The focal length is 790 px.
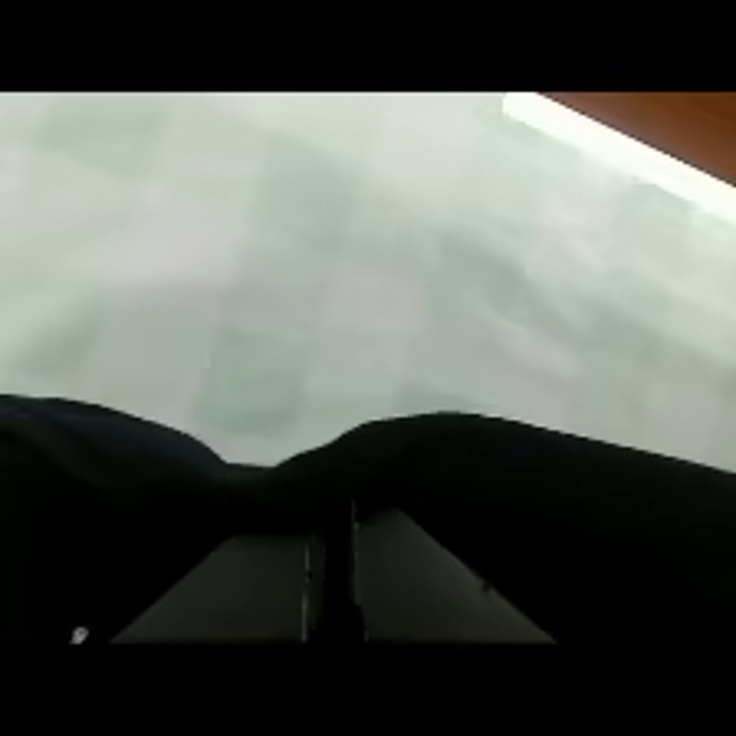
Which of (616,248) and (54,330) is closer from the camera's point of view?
(54,330)

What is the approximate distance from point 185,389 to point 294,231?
0.072 meters

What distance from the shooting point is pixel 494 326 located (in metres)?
0.323

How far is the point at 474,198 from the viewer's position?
32.2 centimetres

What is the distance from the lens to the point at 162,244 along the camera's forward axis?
283mm

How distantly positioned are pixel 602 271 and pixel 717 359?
7.1 cm

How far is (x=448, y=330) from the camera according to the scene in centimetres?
31.7

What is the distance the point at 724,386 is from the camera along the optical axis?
358mm

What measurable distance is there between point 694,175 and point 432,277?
139 millimetres

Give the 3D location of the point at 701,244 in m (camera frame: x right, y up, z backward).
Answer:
(0.161, 0.061, -0.355)

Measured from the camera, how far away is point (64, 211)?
273mm

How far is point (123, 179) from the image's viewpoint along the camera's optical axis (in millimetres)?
279

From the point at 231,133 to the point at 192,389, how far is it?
0.314 ft

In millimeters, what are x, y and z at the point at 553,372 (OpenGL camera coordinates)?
(88, 3, -331)

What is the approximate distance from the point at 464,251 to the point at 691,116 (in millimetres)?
132

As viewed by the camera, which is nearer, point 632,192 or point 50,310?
point 50,310

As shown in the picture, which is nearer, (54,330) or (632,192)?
(54,330)

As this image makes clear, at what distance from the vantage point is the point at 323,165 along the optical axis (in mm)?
302

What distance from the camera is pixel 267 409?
293 mm

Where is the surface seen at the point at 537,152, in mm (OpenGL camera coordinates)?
(81, 96, -331)

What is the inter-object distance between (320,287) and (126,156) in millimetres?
84
